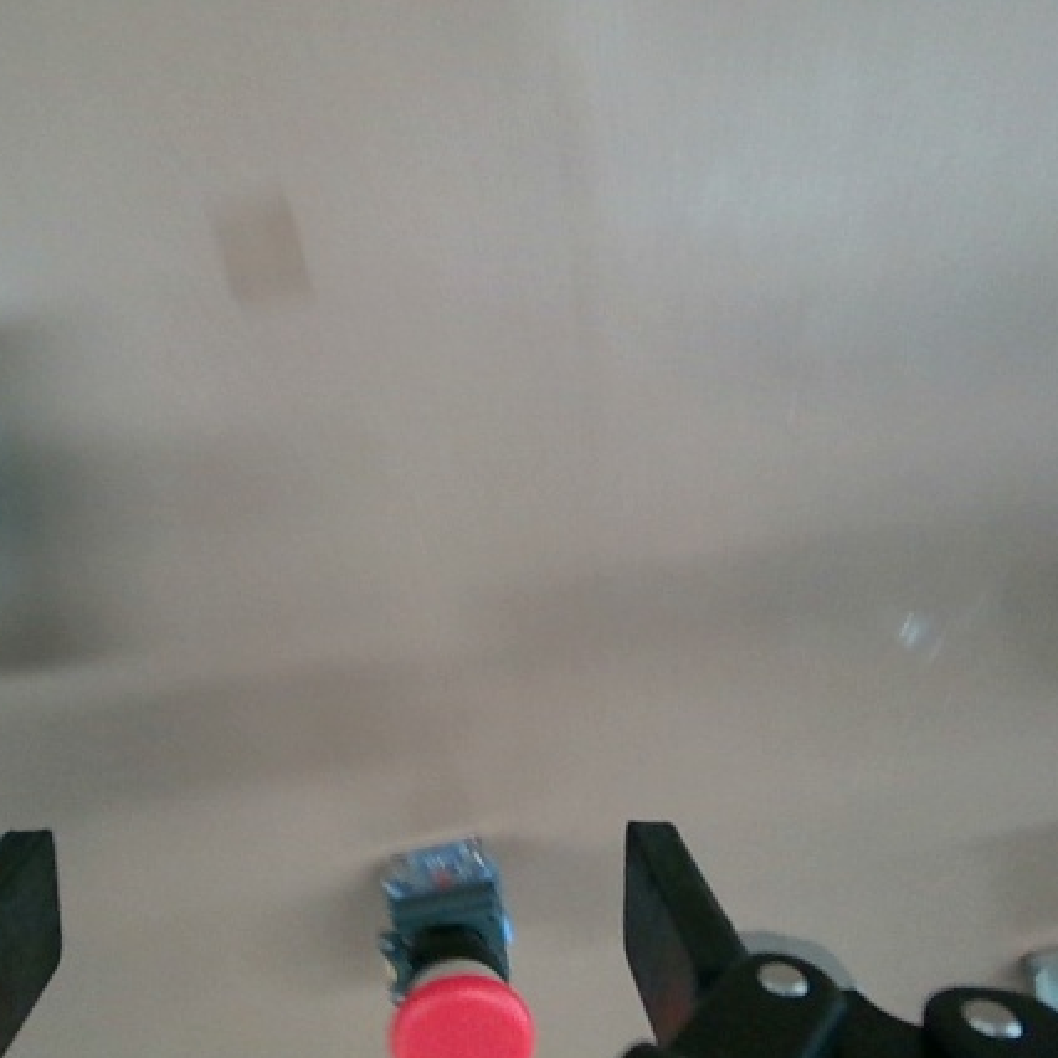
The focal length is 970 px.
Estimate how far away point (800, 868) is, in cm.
33.6
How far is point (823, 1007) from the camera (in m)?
0.10
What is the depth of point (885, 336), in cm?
30.9
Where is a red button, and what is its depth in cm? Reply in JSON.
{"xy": [463, 1021], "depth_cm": 26.0}
